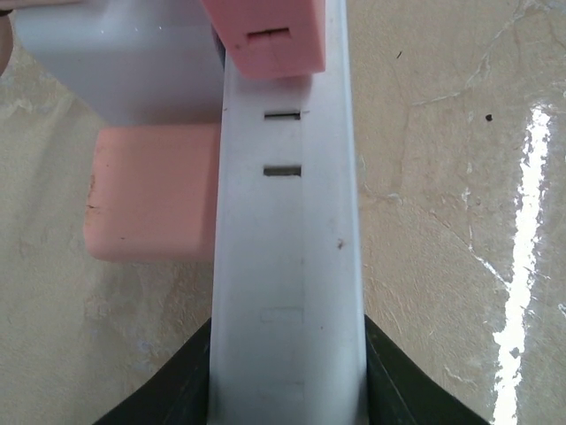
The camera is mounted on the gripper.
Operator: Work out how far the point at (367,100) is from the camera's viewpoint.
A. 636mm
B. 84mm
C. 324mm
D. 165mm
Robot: D
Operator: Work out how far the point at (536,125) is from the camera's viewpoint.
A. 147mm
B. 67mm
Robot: A
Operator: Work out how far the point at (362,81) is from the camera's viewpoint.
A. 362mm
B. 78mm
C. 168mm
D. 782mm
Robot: C
